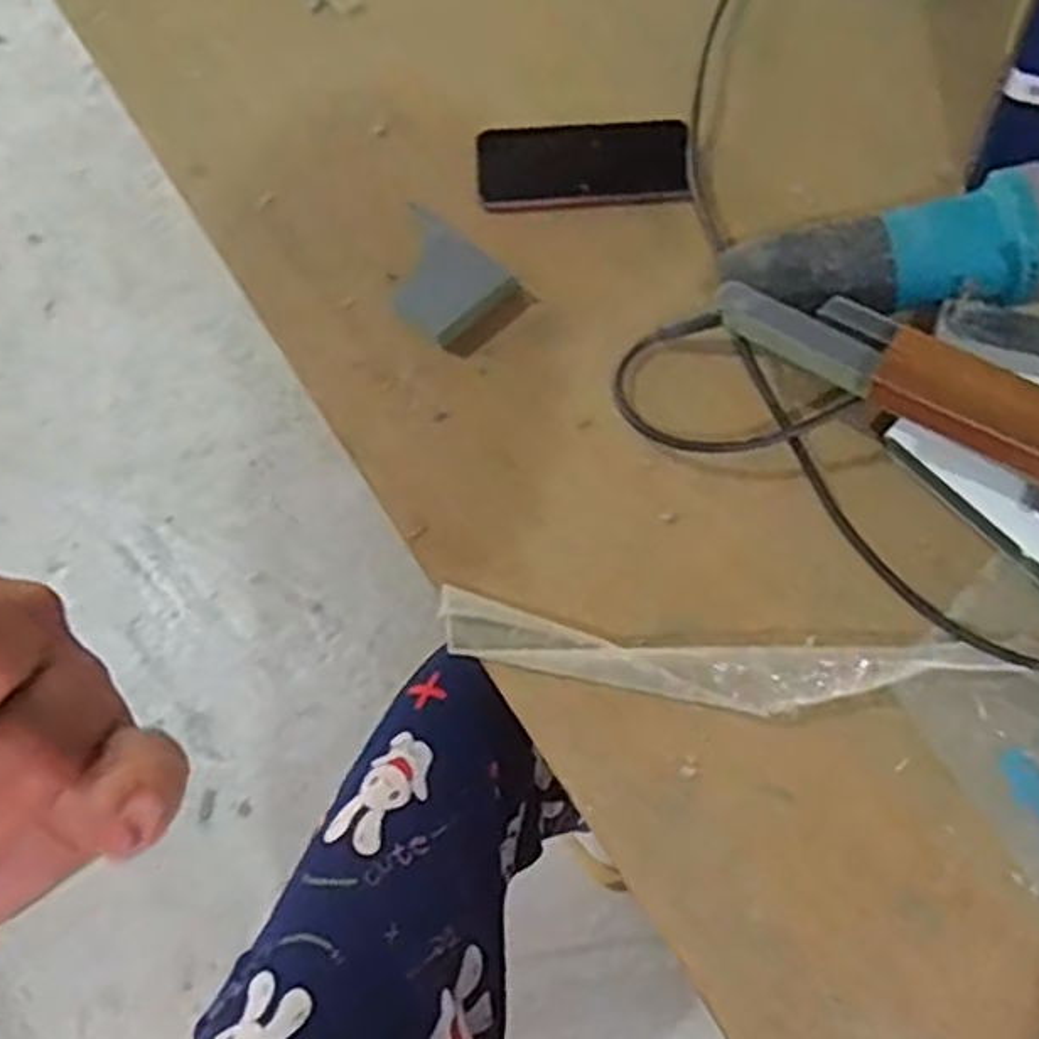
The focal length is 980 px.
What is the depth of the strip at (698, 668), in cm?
53.5
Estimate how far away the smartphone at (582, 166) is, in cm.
70.7
